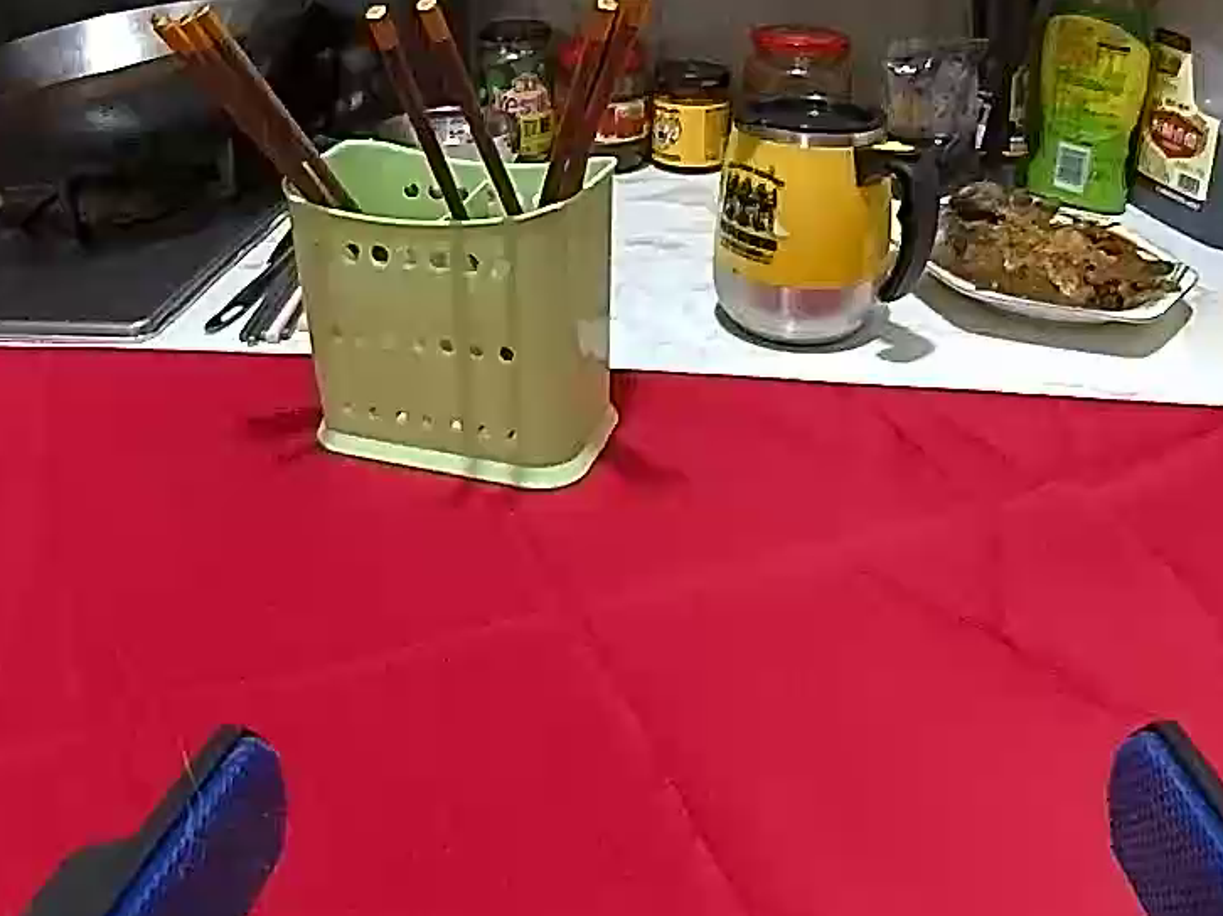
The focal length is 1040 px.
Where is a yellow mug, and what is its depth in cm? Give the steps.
Pixel: (814, 174)
Edge pixels: (720, 214), (935, 230)
Size in the image = √((935 - 720)² + (230 - 214)²) = 216 px
Actual size ≈ 12.0 cm
Distance = focal length · actual size / size in the image = 1040 · 12.0 / 216 = 57.8 cm
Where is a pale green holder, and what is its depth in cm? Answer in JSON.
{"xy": [459, 340], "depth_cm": 43.9}
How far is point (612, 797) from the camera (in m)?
0.324
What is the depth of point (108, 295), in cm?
62.7
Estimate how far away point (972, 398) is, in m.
0.550
